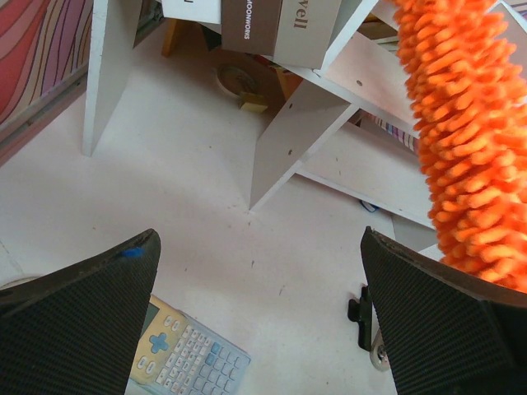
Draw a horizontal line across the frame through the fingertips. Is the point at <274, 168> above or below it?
above

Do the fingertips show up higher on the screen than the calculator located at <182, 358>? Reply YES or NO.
YES

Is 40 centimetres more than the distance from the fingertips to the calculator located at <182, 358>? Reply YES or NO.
YES

